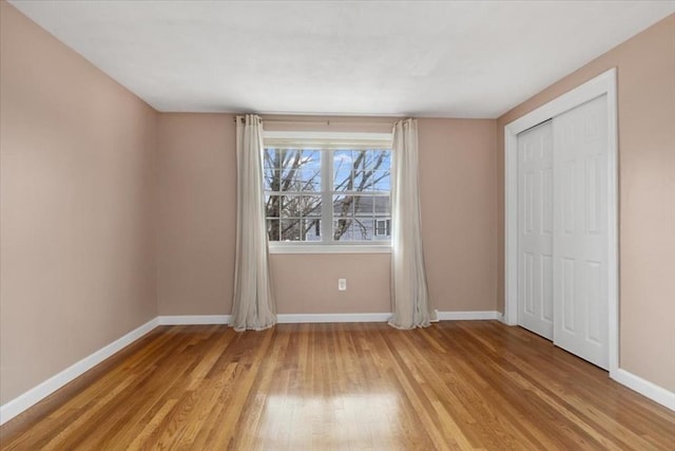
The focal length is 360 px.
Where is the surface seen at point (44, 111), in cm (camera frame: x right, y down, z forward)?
(-195, -76, 240)

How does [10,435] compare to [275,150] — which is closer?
[10,435]

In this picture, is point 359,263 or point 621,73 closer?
point 621,73

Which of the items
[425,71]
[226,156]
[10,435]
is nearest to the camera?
[10,435]

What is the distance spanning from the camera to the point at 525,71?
3037mm

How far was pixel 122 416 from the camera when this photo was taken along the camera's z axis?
84.7 inches

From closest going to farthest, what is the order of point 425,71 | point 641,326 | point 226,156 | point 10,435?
1. point 10,435
2. point 641,326
3. point 425,71
4. point 226,156

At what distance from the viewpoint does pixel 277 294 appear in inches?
166

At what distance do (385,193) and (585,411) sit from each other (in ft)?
9.47

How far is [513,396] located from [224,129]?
3.79 meters

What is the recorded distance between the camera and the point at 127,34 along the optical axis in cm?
244

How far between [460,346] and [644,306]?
1.45 metres

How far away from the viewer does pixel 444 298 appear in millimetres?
4348

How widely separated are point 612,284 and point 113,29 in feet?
12.9

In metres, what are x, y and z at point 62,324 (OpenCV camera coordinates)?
(-1.97, 0.71, 2.57)

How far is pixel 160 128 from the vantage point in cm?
413

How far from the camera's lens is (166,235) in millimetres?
4145

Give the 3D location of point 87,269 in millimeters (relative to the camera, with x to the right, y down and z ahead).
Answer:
(-1991, 352, 2859)

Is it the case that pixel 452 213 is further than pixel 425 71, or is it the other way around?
pixel 452 213

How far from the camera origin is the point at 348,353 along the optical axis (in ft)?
10.6

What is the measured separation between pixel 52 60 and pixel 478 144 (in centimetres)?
414

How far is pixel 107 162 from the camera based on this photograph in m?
3.16

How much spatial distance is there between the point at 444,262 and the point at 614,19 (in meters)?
2.75
